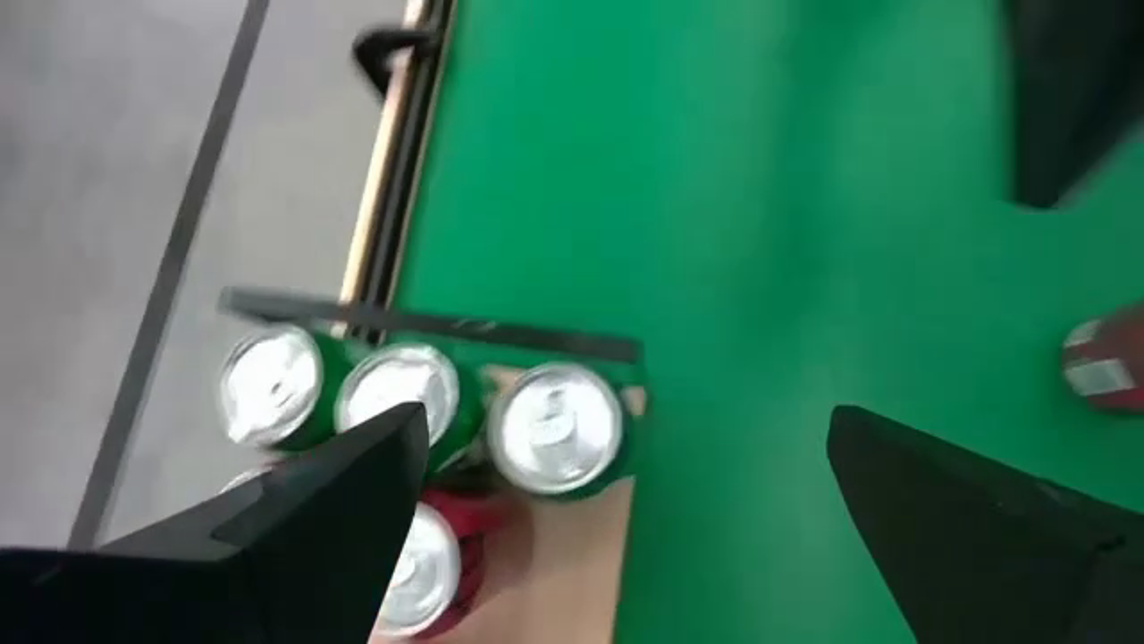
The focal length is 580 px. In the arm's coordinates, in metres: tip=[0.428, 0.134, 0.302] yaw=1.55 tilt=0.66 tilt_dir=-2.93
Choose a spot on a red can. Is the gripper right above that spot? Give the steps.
Red can: pixel (1101, 358)
Going straight down, the gripper lands at: (673, 480)
Error right in the picture: about 0.250 m
Error up in the picture: about 0.064 m
Picture right, in the arm's axes = (cos(yaw), sin(yaw)) = (cos(1.55), sin(1.55)) = (0.021, 1.000)
Picture up, in the arm's axes = (-sin(yaw), cos(yaw)) = (-1.000, 0.021)
Move = error right * picture right + error up * picture up = 0.250 * (0.021, 1.000) + 0.064 * (-1.000, 0.021) = (-0.059, 0.251) m
Goal = tip + move = (0.428, 0.134) + (-0.059, 0.251) = (0.369, 0.385) m
Distance to move = sqrt((-0.059)^2 + 0.251^2) = 0.258 m
Lined up (within 0.02 m)? 0.258 >= 0.02, so no
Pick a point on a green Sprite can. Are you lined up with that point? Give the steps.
Green Sprite can: pixel (558, 444)
Going straight down, the gripper lands at: (673, 480)
Error right in the picture: about -0.042 m
Error up in the picture: about 0.010 m
Picture right, in the arm's axes = (cos(yaw), sin(yaw)) = (cos(1.55), sin(1.55)) = (0.021, 1.000)
Picture up, in the arm's axes = (-sin(yaw), cos(yaw)) = (-1.000, 0.021)
Move = error right * picture right + error up * picture up = -0.042 * (0.021, 1.000) + 0.010 * (-1.000, 0.021) = (-0.011, -0.042) m
Goal = tip + move = (0.428, 0.134) + (-0.011, -0.042) = (0.417, 0.092) m
Distance to move = sqrt((-0.011)^2 + (-0.042)^2) = 0.043 m
Lined up (within 0.02 m)? 0.043 >= 0.02, so no
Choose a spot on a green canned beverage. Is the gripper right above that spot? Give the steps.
Green canned beverage: pixel (288, 367)
Going straight down, the gripper lands at: (673, 480)
Error right in the picture: about -0.169 m
Error up in the picture: about 0.047 m
Picture right, in the arm's axes = (cos(yaw), sin(yaw)) = (cos(1.55), sin(1.55)) = (0.021, 1.000)
Picture up, in the arm's axes = (-sin(yaw), cos(yaw)) = (-1.000, 0.021)
Move = error right * picture right + error up * picture up = -0.169 * (0.021, 1.000) + 0.047 * (-1.000, 0.021) = (-0.051, -0.168) m
Goal = tip + move = (0.428, 0.134) + (-0.051, -0.168) = (0.377, -0.034) m
Distance to move = sqrt((-0.051)^2 + (-0.168)^2) = 0.176 m
Lined up (within 0.02 m)? 0.176 >= 0.02, so no
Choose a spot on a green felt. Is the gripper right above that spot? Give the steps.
Green felt: pixel (712, 179)
Going straight down, the gripper lands at: (673, 480)
Error right in the picture: about 0.040 m
Error up in the picture: about 0.219 m
Picture right, in the arm's axes = (cos(yaw), sin(yaw)) = (cos(1.55), sin(1.55)) = (0.021, 1.000)
Picture up, in the arm's axes = (-sin(yaw), cos(yaw)) = (-1.000, 0.021)
Move = error right * picture right + error up * picture up = 0.040 * (0.021, 1.000) + 0.219 * (-1.000, 0.021) = (-0.218, 0.045) m
Goal = tip + move = (0.428, 0.134) + (-0.218, 0.045) = (0.210, 0.179) m
Distance to move = sqrt((-0.218)^2 + 0.045^2) = 0.223 m
Lined up (within 0.02 m)? 0.223 >= 0.02, so no
